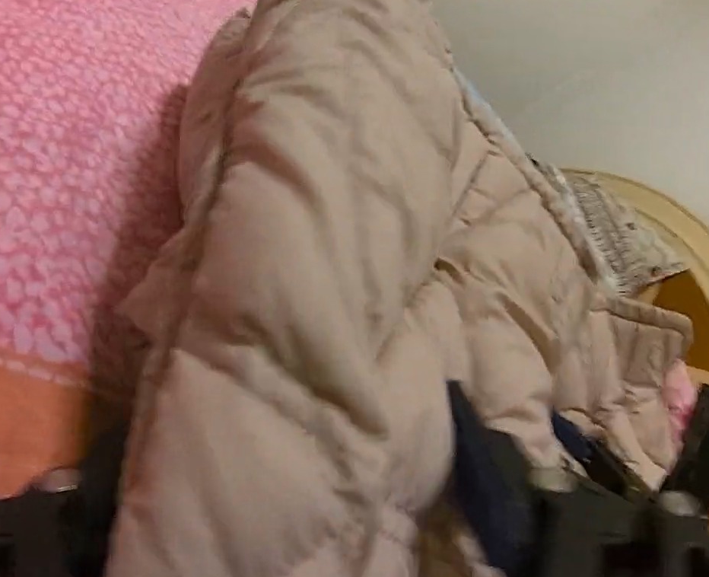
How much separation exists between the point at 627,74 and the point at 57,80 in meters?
2.504

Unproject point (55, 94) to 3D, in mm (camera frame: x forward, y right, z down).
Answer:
(128, -103, -68)

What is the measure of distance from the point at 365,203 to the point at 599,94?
2442mm

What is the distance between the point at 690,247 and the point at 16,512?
1.696 metres

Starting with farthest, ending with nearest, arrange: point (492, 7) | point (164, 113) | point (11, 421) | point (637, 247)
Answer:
point (492, 7), point (637, 247), point (164, 113), point (11, 421)

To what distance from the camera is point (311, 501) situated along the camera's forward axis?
7.1cm

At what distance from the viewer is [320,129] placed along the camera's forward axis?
9.2 cm

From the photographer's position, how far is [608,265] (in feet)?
4.613

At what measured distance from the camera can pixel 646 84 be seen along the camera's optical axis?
1770 millimetres

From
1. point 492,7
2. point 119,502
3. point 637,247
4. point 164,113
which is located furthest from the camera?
point 492,7

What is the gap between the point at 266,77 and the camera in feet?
0.308

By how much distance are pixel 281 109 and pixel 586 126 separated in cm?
230.4

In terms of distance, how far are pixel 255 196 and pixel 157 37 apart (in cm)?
16.6

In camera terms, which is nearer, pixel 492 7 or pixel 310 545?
pixel 310 545

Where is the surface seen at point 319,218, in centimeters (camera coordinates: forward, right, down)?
(8.6, -0.6, -1.3)

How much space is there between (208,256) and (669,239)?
1.684 meters

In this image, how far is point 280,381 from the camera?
75 mm

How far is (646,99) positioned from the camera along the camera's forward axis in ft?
5.727

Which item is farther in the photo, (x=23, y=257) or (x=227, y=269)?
(x=23, y=257)

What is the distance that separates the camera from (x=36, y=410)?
0.299ft

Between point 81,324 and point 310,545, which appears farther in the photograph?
point 81,324

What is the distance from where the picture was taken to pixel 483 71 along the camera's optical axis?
7.061ft

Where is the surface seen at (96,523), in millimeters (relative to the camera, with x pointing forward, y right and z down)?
(63, -42, 41)
